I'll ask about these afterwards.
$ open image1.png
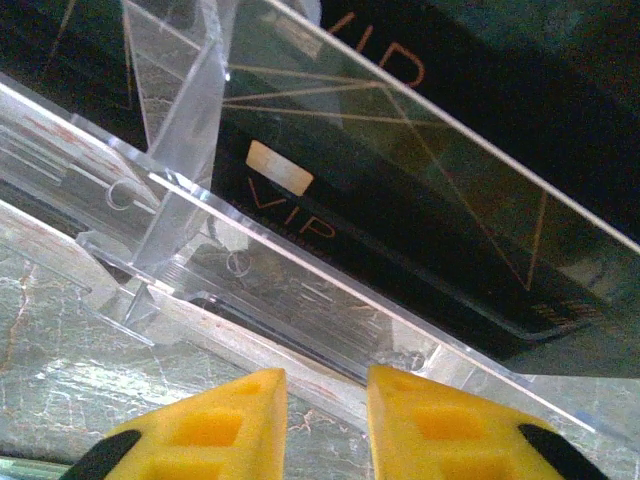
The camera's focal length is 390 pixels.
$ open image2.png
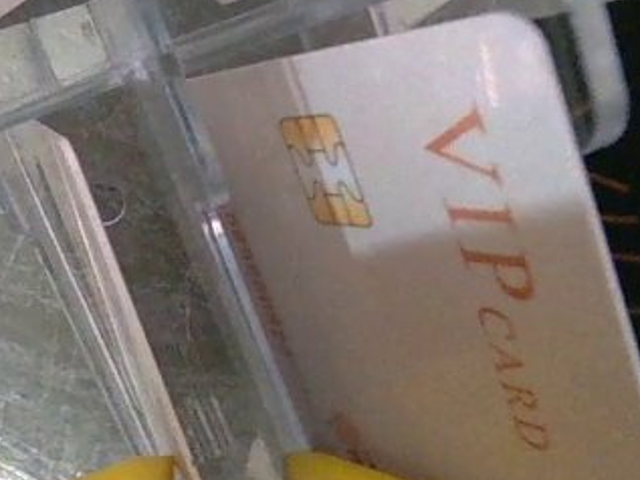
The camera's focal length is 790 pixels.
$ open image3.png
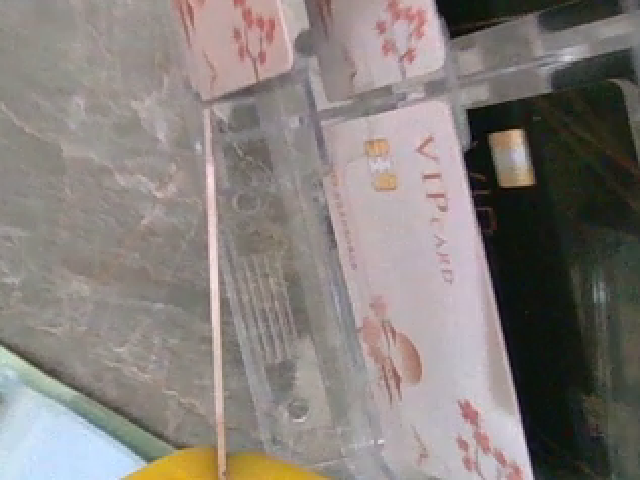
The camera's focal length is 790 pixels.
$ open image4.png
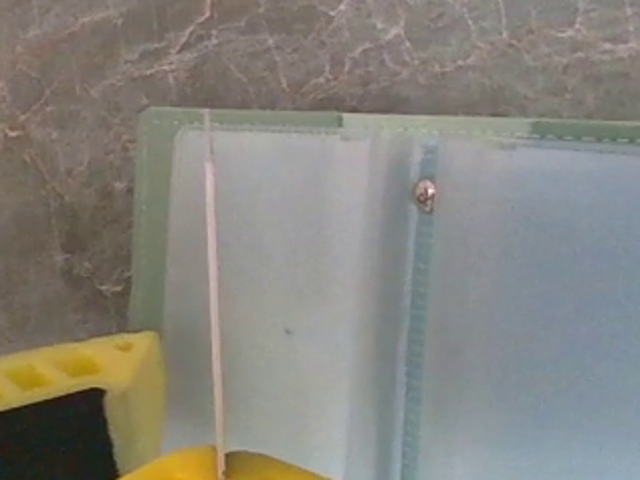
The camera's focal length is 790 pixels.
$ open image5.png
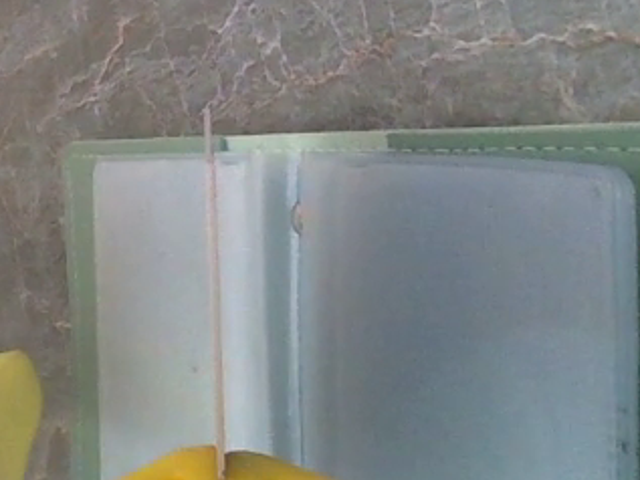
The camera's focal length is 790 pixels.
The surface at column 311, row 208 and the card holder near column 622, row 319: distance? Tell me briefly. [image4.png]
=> Estimated: 2.7 in.
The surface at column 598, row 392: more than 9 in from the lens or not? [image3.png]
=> no
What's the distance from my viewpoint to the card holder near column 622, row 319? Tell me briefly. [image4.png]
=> About 5.8 in.
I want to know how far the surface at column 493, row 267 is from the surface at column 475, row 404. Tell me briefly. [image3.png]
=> Around 1.1 in.
